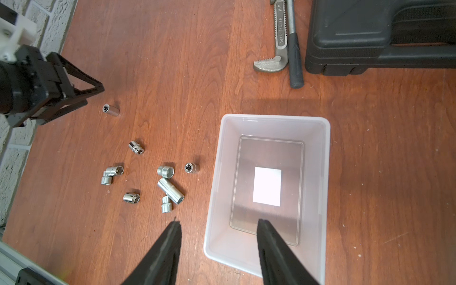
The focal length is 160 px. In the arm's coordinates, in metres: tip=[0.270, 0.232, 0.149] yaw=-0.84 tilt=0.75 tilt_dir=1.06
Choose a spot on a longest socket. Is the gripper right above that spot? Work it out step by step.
Longest socket: at (170, 187)
Spot straight below the gripper: (250, 203)
Gap right in the picture ≈ -0.128 m
Gap up in the picture ≈ 0.017 m
Picture right, in the arm's axes = (cos(yaw), sin(yaw)) = (cos(-0.84), sin(-0.84)) = (0.667, -0.745)
Picture up, in the arm's axes = (-sin(yaw), cos(yaw)) = (0.745, 0.667)
Move = gap right × picture right + gap up × picture up = -0.128 × (0.667, -0.745) + 0.017 × (0.745, 0.667) = (-0.073, 0.107) m
Target = tip + move = (0.270, 0.232) + (-0.073, 0.107) = (0.197, 0.339) m
Distance to move = √((-0.073)² + 0.107²) = 0.130 m
Lined up (within 0.02 m)? 0.130 ≥ 0.02, so no
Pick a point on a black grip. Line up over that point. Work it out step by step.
Black grip: at (295, 56)
Spot straight below the gripper: (250, 203)
Gap right in the picture ≈ 0.075 m
Gap up in the picture ≈ 0.199 m
Picture right, in the arm's axes = (cos(yaw), sin(yaw)) = (cos(-0.84), sin(-0.84)) = (0.667, -0.745)
Picture up, in the arm's axes = (-sin(yaw), cos(yaw)) = (0.745, 0.667)
Move = gap right × picture right + gap up × picture up = 0.075 × (0.667, -0.745) + 0.199 × (0.745, 0.667) = (0.198, 0.077) m
Target = tip + move = (0.270, 0.232) + (0.198, 0.077) = (0.468, 0.309) m
Distance to move = √(0.198² + 0.077²) = 0.212 m
Already lined up (within 0.02 m)? 0.212 ≥ 0.02, so no
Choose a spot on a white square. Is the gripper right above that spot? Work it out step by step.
White square: at (266, 186)
Spot straight below the gripper: (250, 203)
Gap right in the picture ≈ 0.024 m
Gap up in the picture ≈ 0.022 m
Picture right, in the arm's axes = (cos(yaw), sin(yaw)) = (cos(-0.84), sin(-0.84)) = (0.667, -0.745)
Picture up, in the arm's axes = (-sin(yaw), cos(yaw)) = (0.745, 0.667)
Move = gap right × picture right + gap up × picture up = 0.024 × (0.667, -0.745) + 0.022 × (0.745, 0.667) = (0.032, -0.003) m
Target = tip + move = (0.270, 0.232) + (0.032, -0.003) = (0.302, 0.229) m
Distance to move = √(0.032² + (-0.003)²) = 0.032 m
Lined up (within 0.02 m)? 0.032 ≥ 0.02, so no
